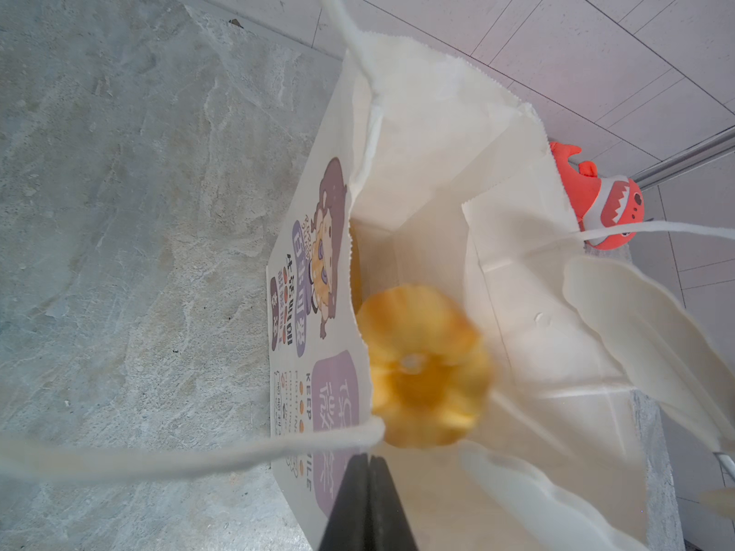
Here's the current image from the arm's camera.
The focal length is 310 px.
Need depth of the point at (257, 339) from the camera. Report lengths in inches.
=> Estimated at 13.2in.
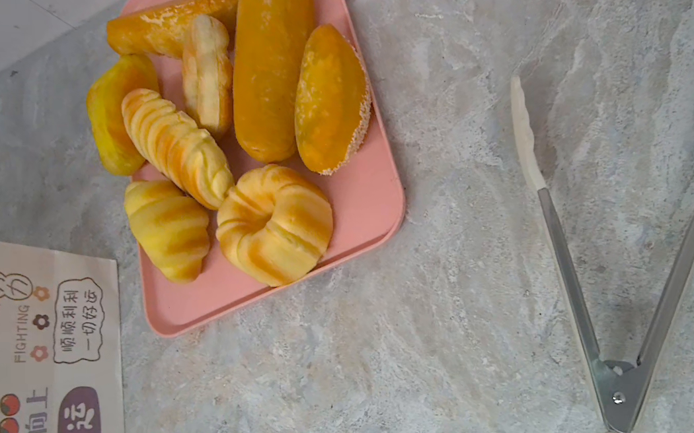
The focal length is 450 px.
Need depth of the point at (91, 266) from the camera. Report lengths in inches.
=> Estimated at 19.2in.
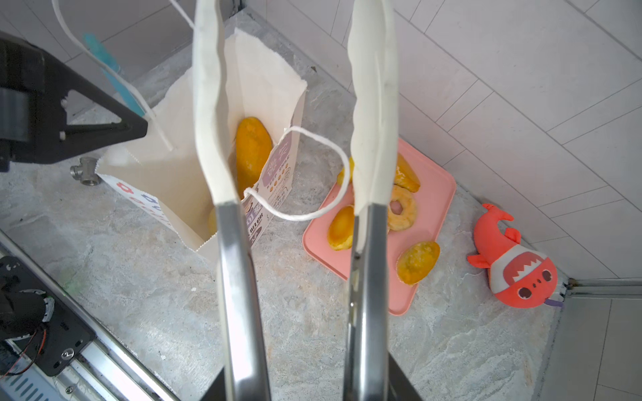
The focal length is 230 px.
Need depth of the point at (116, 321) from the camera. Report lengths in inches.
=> Estimated at 15.4in.
